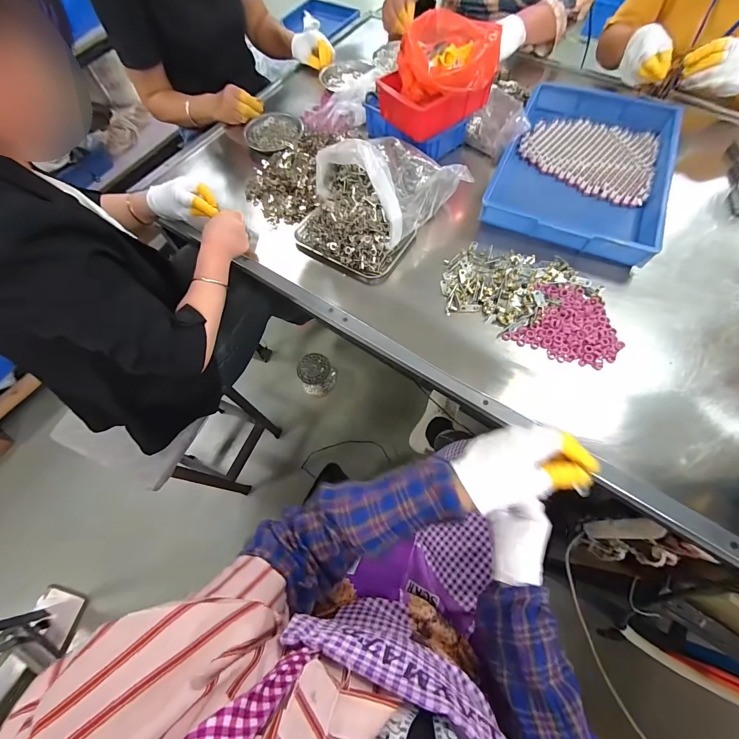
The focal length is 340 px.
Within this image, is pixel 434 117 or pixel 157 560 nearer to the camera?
pixel 434 117

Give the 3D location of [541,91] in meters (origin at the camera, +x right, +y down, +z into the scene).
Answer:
(0.385, -0.622, 0.763)

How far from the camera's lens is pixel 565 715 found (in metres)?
0.309

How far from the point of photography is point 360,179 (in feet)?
2.175

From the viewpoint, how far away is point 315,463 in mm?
1180

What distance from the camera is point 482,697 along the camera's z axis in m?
0.316

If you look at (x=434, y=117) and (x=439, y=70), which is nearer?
(x=439, y=70)

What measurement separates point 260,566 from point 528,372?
519 mm

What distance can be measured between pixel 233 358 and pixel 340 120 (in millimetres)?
584

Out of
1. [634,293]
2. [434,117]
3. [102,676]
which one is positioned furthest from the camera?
[434,117]

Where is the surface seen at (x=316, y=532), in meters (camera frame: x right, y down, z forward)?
(-0.057, 0.175, 0.365)

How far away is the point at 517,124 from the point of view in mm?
662

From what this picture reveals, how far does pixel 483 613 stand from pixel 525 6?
4.422 ft

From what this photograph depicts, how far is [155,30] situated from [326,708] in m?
1.261

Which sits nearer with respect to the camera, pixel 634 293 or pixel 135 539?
pixel 634 293

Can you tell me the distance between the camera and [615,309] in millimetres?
571

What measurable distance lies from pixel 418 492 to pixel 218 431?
1176mm

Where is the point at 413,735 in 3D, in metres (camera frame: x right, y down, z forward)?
(0.027, 0.225, 0.209)

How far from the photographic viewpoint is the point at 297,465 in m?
1.301

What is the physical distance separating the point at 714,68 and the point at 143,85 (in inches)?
48.62

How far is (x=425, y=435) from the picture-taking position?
925 mm

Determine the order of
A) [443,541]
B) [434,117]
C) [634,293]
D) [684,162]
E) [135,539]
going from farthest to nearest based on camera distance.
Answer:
[135,539] → [684,162] → [434,117] → [634,293] → [443,541]

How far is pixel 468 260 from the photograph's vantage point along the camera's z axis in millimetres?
595
